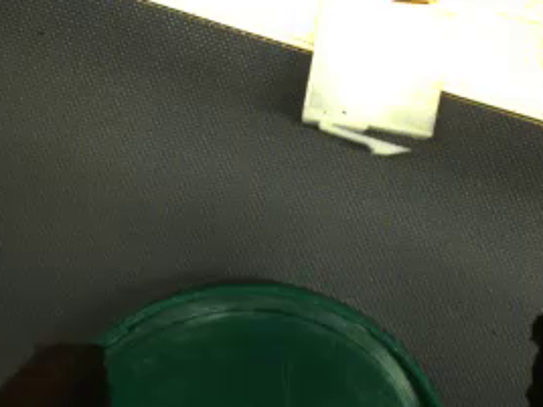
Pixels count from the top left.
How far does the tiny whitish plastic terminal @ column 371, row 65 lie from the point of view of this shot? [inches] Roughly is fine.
8

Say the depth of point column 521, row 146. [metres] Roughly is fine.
0.22

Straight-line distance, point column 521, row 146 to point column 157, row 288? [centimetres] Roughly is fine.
7

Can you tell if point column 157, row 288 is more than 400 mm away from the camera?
no

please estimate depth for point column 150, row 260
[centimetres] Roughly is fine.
23

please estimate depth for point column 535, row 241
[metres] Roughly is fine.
0.23

